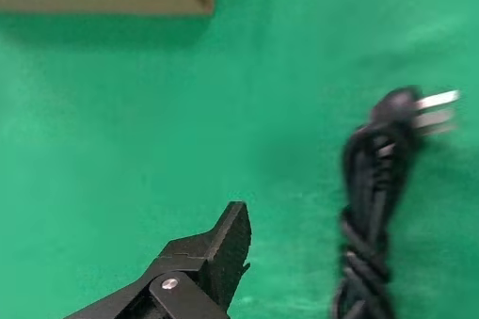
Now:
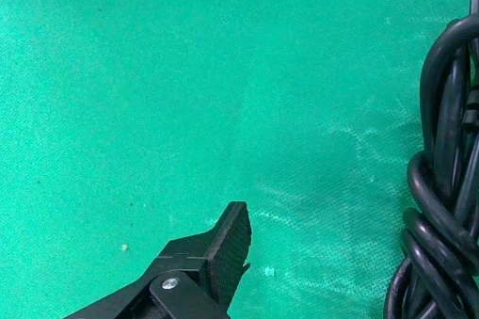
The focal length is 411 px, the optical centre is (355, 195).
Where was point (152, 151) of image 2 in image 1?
[156, 217]
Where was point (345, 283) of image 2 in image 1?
[303, 303]
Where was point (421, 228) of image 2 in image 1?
[351, 256]
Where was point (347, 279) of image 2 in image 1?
[305, 300]
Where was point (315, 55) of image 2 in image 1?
[276, 145]
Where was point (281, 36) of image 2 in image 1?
[252, 133]
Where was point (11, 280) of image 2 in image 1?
out of view
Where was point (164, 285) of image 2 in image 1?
on the gripper
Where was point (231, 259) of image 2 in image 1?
on the gripper
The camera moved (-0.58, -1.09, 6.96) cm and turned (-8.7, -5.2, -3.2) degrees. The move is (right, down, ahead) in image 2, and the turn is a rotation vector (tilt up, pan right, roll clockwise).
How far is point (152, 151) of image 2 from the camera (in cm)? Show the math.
Match in image 1: (156, 217)
Lens distortion: small
Without the rotation = (156, 217) rotated by (8.7, 5.2, 3.2) degrees = (200, 145)
Parallax in x = 200 - 152 = 48 px
Pixels from centre = 200 - 355 = -155 px
Depth = (focal length * move right - pixels from centre * move ahead) / parallax = (411 * (-0.58) - (-155) * 6.96) / 48 = (-238.38 - (-1078.8)) / 48 = 840.42 / 48 = 17.5 cm
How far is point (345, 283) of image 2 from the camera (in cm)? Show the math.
Match in image 1: (303, 303)
Lens distortion: small
Without the rotation = (303, 303) rotated by (8.7, 5.2, 3.2) degrees = (337, 236)
Parallax in y = 236 - 283 = -47 px
Pixels from centre = 236 - 195 = 41 px
Depth = (focal length * move down - pixels from centre * move ahead) / parallax = (411 * (-1.09) - 41 * 6.96) / (-47) = (-447.99 - 285.36) / (-47) = -733.35 / (-47) = 15.6 cm
